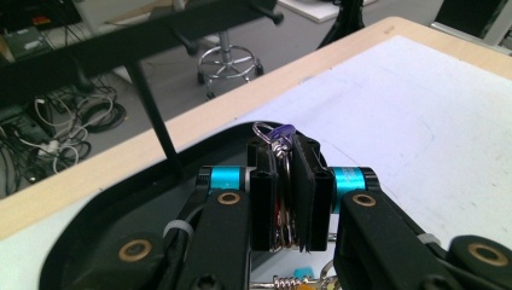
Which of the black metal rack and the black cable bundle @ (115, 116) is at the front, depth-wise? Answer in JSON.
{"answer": "black metal rack"}
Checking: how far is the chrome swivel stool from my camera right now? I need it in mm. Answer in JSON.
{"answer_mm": 1438}
